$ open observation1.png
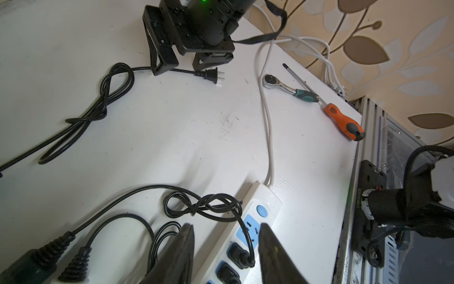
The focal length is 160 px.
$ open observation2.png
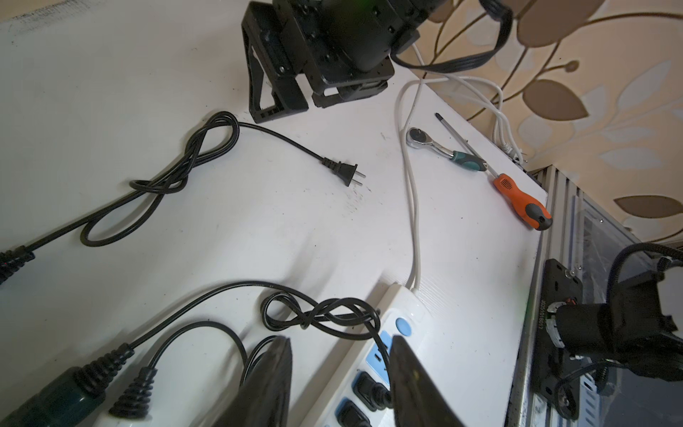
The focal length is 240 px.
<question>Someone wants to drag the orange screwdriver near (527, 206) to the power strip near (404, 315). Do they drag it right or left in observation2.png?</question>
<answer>Left.</answer>
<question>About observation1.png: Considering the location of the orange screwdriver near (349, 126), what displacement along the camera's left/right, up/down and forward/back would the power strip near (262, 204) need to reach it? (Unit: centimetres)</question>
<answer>23.4 cm to the right, 12.5 cm up and 12.6 cm forward.</answer>
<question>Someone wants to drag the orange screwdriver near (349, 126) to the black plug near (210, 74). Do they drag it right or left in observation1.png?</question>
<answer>Left.</answer>
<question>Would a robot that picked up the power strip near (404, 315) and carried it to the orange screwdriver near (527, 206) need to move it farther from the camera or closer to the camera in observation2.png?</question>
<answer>Farther.</answer>
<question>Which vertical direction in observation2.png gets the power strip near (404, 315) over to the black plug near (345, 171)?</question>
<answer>Up.</answer>
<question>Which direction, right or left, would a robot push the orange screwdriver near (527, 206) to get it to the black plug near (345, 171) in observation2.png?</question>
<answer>Left.</answer>
